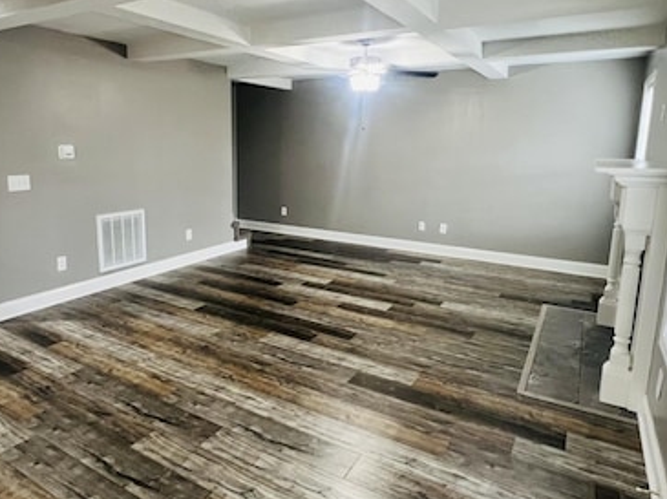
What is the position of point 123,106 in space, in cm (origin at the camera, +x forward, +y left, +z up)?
(454, 209, 142)

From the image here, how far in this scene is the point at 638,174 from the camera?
2.67 m

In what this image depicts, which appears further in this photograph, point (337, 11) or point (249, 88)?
point (249, 88)

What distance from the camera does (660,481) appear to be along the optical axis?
2.25m

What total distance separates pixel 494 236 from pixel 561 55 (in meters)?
2.37

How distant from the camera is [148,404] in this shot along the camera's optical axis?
2.76 metres

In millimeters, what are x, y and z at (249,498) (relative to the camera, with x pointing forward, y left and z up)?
(2132, 374, -1062)

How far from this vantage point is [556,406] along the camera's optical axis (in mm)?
3007

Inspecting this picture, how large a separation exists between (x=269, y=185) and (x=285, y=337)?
4.24 metres

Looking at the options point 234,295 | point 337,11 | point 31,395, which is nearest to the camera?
point 31,395

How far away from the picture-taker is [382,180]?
6.71m

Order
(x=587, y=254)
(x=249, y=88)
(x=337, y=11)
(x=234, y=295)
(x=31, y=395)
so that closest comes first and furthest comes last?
(x=31, y=395), (x=337, y=11), (x=234, y=295), (x=587, y=254), (x=249, y=88)

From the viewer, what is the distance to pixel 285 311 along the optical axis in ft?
14.2

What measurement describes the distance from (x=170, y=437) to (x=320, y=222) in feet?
16.6

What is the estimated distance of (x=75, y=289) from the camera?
4.38 m

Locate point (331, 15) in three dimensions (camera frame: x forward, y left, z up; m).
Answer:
(3.33, 0.03, 1.67)

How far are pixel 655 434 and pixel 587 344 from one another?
145cm

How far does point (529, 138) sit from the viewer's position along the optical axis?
5.78m

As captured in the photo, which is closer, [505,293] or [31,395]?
[31,395]

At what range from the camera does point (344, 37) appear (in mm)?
3392

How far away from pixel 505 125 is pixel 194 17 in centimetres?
402

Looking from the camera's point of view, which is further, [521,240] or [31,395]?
[521,240]

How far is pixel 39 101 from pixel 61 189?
2.53 feet
